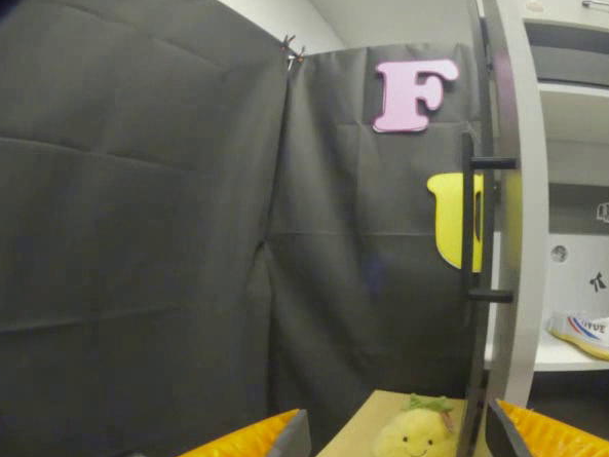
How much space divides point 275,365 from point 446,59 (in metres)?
1.509

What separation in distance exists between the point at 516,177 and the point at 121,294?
2.749 ft

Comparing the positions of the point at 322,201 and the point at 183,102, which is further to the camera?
the point at 322,201

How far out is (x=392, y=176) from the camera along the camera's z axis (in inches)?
42.24

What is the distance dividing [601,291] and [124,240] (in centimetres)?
115.7

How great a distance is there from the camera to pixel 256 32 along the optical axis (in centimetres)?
110.9

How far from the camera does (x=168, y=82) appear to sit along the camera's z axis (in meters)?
0.809

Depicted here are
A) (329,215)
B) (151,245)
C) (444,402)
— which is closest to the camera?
(444,402)

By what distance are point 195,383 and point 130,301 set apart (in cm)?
34.7

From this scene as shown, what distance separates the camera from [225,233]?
101.8 centimetres

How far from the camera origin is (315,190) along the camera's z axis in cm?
116.5

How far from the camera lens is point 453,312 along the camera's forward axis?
92.3cm

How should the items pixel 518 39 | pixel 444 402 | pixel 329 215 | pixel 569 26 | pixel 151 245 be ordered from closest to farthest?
1. pixel 518 39
2. pixel 569 26
3. pixel 444 402
4. pixel 151 245
5. pixel 329 215

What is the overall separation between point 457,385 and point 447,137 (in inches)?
38.64

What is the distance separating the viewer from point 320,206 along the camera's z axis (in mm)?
1150

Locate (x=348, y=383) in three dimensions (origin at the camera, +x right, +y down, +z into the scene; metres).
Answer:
(0.131, 0.634, 1.061)

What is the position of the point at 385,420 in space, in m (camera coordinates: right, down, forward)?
(0.208, 0.661, 0.817)

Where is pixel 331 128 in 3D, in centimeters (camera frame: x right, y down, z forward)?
(8.4, -42.4, 118.5)

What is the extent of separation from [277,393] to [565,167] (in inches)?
51.87

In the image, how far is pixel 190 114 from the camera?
893mm

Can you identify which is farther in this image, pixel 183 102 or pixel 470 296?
pixel 183 102

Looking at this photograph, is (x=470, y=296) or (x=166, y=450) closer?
(x=470, y=296)

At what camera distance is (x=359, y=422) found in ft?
2.711
